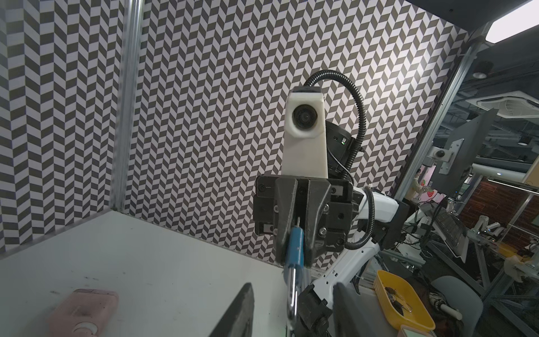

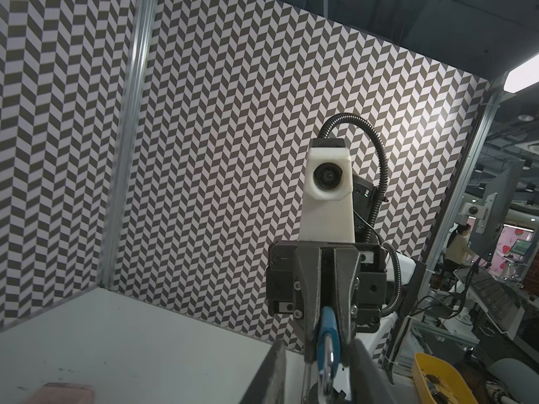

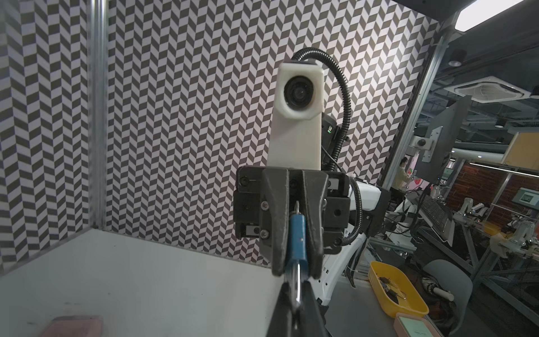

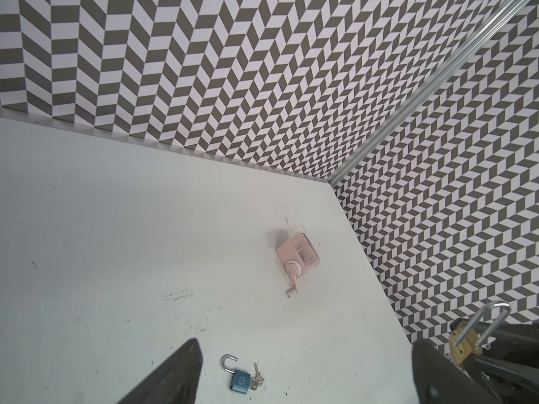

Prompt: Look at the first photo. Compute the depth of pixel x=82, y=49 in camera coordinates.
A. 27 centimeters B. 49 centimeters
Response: B

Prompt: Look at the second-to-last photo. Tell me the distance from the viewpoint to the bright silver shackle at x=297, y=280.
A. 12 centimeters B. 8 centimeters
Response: B

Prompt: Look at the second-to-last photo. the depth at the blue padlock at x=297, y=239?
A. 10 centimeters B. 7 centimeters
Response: A

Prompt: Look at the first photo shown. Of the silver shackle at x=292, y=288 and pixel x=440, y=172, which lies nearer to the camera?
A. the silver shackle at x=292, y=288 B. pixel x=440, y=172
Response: A

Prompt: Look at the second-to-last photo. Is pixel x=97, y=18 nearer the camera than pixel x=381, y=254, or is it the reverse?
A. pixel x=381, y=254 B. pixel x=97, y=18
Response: B

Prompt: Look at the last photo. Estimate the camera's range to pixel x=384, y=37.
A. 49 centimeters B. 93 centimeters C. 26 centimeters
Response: A

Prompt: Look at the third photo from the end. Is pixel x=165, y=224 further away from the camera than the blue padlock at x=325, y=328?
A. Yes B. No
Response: A

